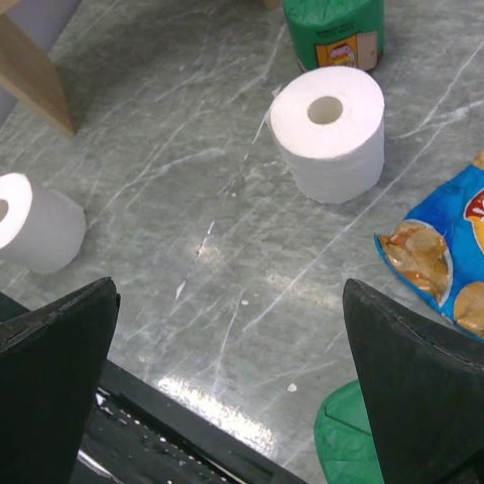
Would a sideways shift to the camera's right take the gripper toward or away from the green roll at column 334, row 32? toward
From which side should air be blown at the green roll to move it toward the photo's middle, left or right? right
